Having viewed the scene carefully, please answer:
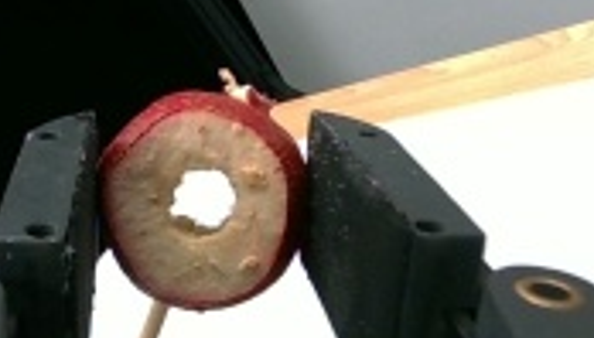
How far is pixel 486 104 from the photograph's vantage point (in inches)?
17.31

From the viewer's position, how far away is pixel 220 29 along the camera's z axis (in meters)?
1.644

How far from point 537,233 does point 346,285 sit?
0.836 ft

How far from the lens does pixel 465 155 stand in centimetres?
40.8

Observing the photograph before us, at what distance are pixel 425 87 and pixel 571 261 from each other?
0.825 ft

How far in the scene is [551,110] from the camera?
0.398 m

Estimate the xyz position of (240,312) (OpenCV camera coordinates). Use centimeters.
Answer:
(-3.2, 7.8, 40.9)

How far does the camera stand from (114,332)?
0.461 m

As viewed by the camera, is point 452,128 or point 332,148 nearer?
point 332,148

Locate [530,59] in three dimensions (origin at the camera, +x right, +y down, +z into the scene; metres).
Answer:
(0.138, -0.067, 0.487)

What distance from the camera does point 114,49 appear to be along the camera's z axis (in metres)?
1.562

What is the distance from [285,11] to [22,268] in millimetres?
1881

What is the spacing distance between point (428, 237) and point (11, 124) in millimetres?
1397

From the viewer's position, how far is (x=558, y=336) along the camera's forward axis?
0.069m

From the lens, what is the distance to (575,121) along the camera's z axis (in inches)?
15.04

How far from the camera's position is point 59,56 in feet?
4.772

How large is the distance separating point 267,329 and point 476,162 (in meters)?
0.134

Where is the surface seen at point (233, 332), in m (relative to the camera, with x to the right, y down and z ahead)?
(-0.035, 0.086, 0.397)

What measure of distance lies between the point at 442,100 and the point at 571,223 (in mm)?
188
